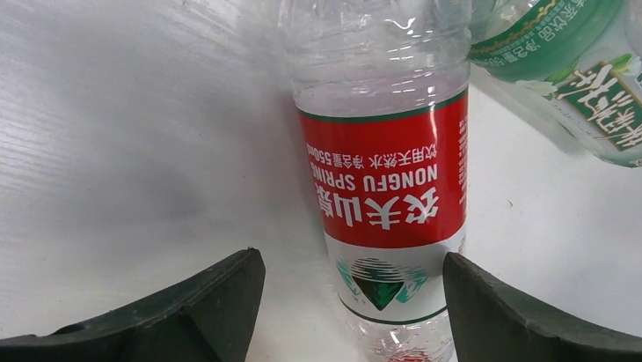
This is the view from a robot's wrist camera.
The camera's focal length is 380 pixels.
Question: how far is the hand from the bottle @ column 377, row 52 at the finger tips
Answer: 0.076 m.

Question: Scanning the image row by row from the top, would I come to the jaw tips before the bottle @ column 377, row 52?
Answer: No.

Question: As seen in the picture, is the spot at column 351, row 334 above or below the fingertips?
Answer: Below.

